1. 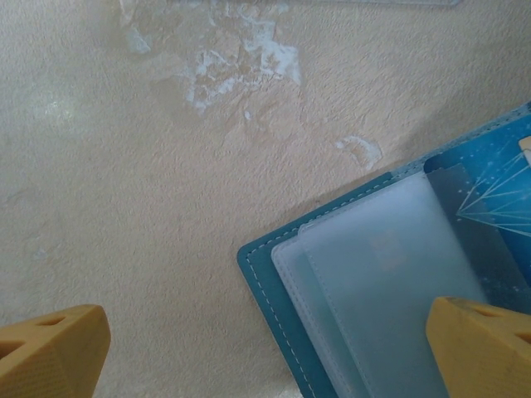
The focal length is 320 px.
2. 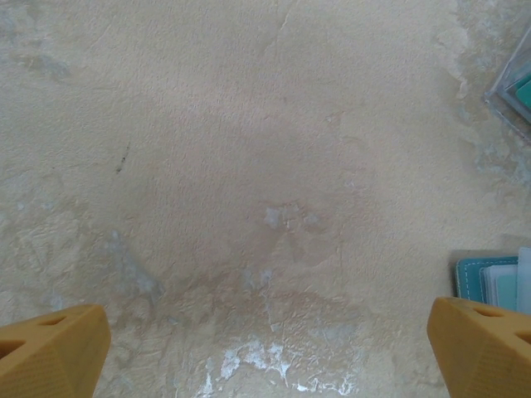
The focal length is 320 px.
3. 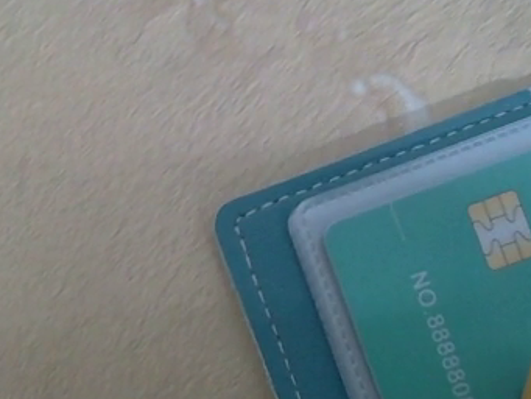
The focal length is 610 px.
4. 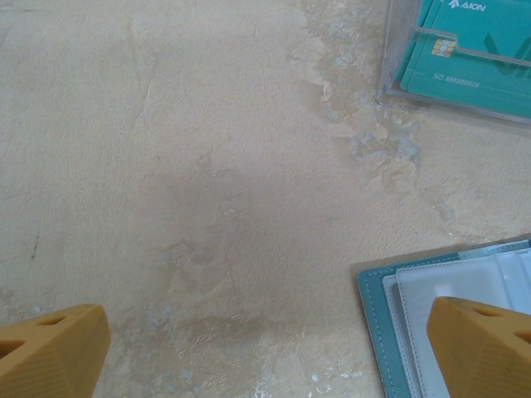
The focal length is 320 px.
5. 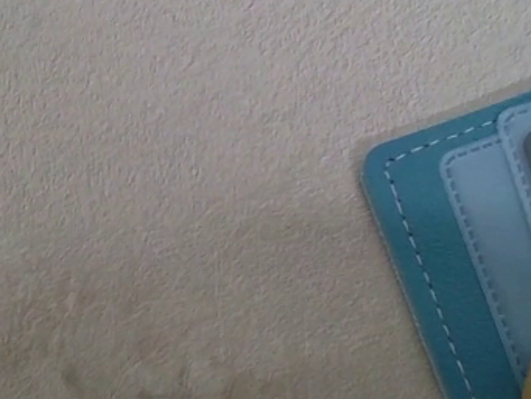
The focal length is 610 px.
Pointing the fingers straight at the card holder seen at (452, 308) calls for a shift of 3.7 cm to the right and 0.9 cm up.
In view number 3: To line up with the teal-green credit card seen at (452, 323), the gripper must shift right.
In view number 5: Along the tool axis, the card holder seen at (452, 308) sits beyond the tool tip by 0.7 cm.
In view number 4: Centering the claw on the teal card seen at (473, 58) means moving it 11.8 cm to the right and 6.3 cm up.
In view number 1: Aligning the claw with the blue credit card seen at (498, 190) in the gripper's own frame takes 7.0 cm to the right and 3.1 cm up.
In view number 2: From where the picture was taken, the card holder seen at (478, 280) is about 16.7 cm away.
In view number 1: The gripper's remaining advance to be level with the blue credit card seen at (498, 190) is 1.9 cm.
